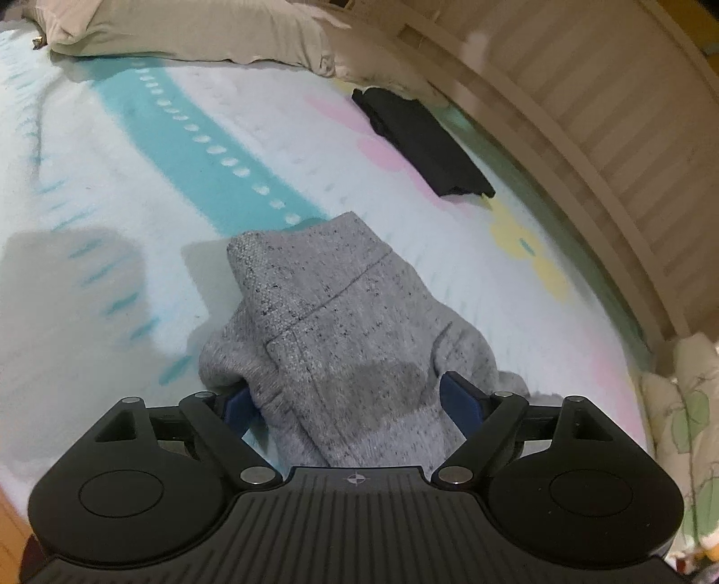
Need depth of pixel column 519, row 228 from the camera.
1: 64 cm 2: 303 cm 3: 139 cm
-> 1: 64 cm
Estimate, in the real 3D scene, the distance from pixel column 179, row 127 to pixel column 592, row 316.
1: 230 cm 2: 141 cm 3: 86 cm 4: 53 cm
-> 3: 86 cm
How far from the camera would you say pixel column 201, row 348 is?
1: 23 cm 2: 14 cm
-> 2: 14 cm
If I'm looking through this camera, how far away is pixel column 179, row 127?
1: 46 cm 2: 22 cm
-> 2: 22 cm
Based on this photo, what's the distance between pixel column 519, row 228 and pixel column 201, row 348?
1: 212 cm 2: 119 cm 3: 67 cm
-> 3: 67 cm
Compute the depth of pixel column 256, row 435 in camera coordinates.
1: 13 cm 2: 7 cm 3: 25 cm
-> 1: 13 cm
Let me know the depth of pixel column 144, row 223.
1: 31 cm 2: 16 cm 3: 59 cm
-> 2: 16 cm
